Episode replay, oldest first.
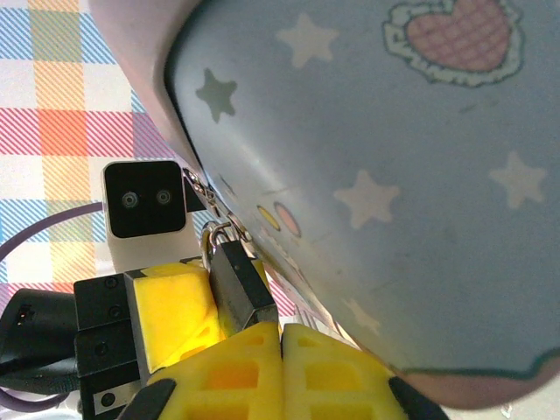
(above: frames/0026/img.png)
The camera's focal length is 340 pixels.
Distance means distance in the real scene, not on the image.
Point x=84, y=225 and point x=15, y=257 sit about 13.7cm from each other.
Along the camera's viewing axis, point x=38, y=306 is 22.0cm out.
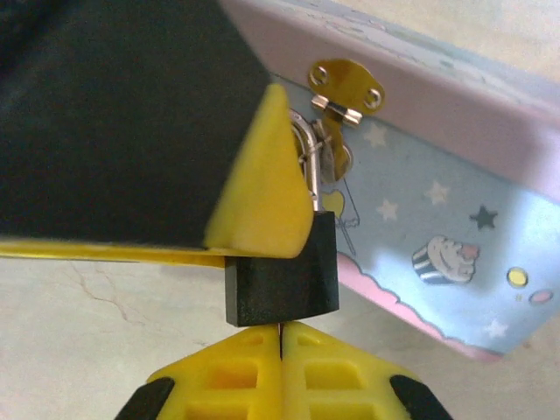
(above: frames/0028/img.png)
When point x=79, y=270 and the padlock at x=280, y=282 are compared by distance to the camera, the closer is the padlock at x=280, y=282.
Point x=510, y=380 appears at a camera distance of 15.6cm.
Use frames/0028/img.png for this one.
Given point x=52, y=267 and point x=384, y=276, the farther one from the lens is point x=52, y=267.
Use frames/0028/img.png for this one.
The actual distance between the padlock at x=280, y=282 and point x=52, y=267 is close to 14.2cm.
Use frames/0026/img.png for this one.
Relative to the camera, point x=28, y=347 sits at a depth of 20.6cm.
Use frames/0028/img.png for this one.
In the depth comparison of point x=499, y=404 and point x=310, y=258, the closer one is point x=310, y=258.
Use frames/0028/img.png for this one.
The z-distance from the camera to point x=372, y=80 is 9.1cm.
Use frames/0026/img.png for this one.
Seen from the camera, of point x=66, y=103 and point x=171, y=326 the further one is point x=66, y=103.
